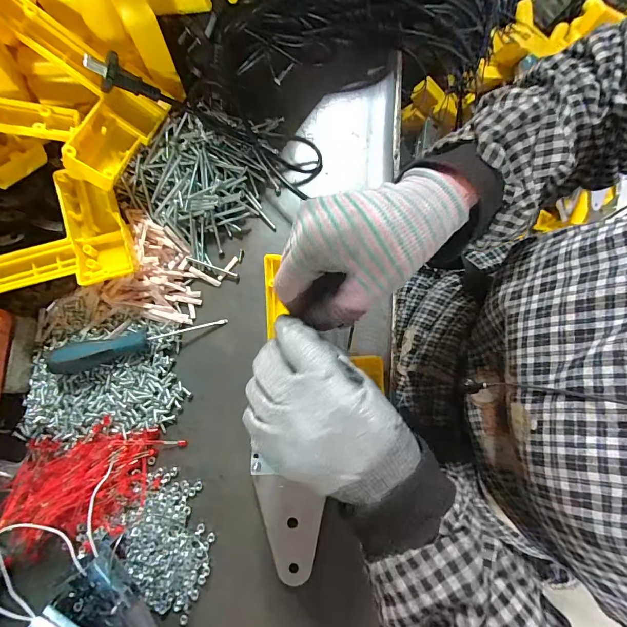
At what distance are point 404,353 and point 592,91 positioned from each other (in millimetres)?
311

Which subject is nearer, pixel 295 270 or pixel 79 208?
pixel 295 270

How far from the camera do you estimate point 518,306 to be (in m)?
0.247

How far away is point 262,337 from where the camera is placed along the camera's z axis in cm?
34.9

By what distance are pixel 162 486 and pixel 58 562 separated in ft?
0.340

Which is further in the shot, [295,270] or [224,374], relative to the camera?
[224,374]

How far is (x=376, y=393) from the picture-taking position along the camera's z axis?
22.0cm

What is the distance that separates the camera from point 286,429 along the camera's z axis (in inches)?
7.67

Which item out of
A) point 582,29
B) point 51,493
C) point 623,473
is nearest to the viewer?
point 623,473

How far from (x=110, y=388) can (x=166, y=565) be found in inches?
6.41

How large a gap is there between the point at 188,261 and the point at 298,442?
0.255 metres

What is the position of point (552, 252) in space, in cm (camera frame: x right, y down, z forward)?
(15.8, -4.0, 23.8)

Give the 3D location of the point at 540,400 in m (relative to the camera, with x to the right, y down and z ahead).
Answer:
(0.135, 0.052, 0.215)

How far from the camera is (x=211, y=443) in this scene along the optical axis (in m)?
0.341

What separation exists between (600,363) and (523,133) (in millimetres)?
151

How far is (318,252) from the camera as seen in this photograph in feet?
0.672

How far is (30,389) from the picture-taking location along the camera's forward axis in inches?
13.94

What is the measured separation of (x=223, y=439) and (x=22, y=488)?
0.168 metres

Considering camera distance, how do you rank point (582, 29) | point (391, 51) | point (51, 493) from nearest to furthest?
1. point (51, 493)
2. point (391, 51)
3. point (582, 29)

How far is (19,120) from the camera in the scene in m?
0.323

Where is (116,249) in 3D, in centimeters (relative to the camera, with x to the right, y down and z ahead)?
(-19.4, -6.3, 35.5)

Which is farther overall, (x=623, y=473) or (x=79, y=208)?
(x=79, y=208)

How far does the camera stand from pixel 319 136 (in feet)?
1.376
